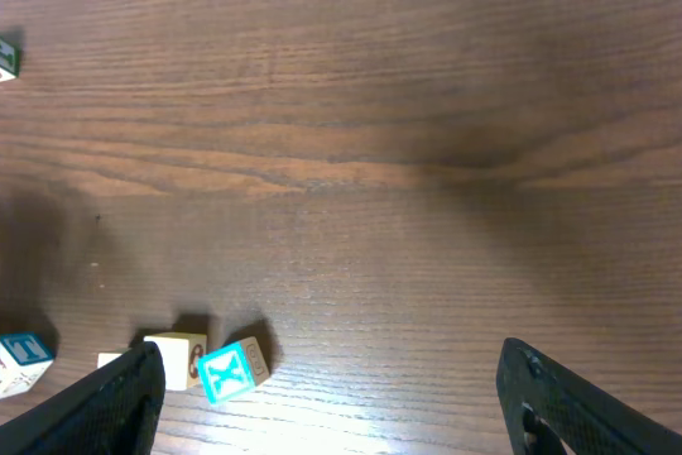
- Where's the paw-print block at (8, 368) relative to the claw, left or right? Use a full sentence.
- In this image, the paw-print block at (8, 368) sits on the gripper's left.
- How far past the fingertips, in the pointing direction, is the paw-print block at (8, 368)? Use a full sentence.
- Counting only the direction the gripper points, the paw-print block at (8, 368) is ahead of the jaw tips by 13.3 cm.
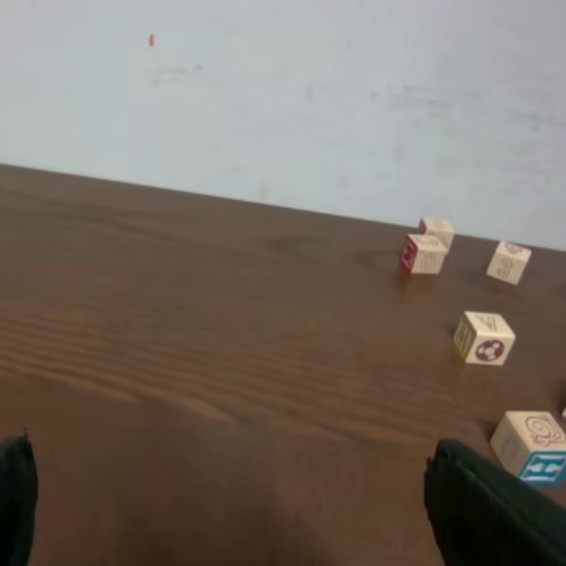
- Where's the snail-printed block at (532, 445) relative to the claw, left or right? Use a full sentence.
- In this image, the snail-printed block at (532, 445) sits on the gripper's right.
- How far past the fingertips, in the pointing direction, is the snail-printed block at (532, 445)? Use a full sentence.
- Counting only the direction the gripper points, the snail-printed block at (532, 445) is ahead of the jaw tips by 14.6 cm.
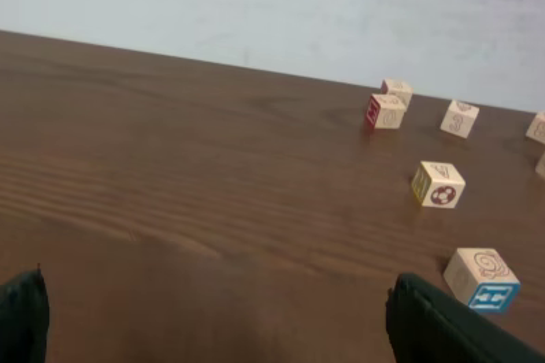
- Where's the snail block at (437, 184) relative to the claw, left or right? Use a full sentence.
- In this image, the snail block at (437, 184) sits on the gripper's right.
- How far past the fingertips, in the pointing direction, is the snail block at (437, 184)? Use a full sentence.
- Counting only the direction the gripper points, the snail block at (437, 184) is ahead of the jaw tips by 25.2 cm.
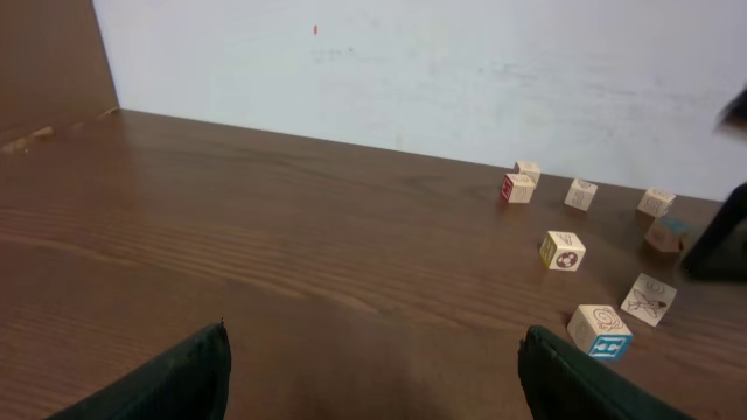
- Where's the snail-printed block at (598, 328) relative to the claw, left or right? Use a full sentence.
- In this image, the snail-printed block at (598, 328) sits on the gripper's right.
- How far past the fingertips, in the pointing direction, is the snail-printed block at (598, 328)? Use a full sentence.
- Counting only the direction the gripper points, the snail-printed block at (598, 328) is ahead of the jaw tips by 14.9 cm.
